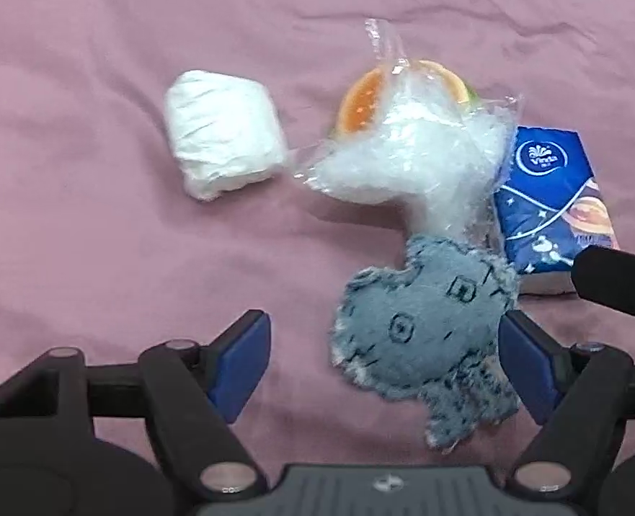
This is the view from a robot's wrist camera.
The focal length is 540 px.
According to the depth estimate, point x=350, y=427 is 18.1cm from the camera.
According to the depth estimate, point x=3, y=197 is 19.7cm from the camera.
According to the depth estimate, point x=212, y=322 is 19.1cm from the camera.
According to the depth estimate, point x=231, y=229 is 20.6cm from the camera.
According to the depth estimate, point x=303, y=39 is 24.5cm from the camera.
